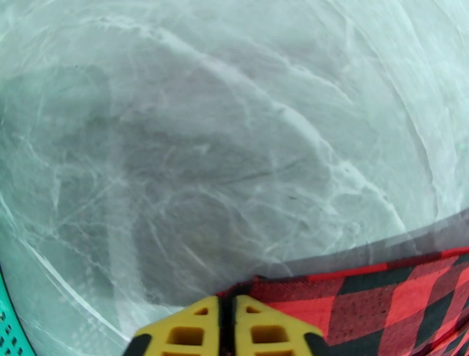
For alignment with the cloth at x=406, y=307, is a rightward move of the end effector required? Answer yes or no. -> Yes
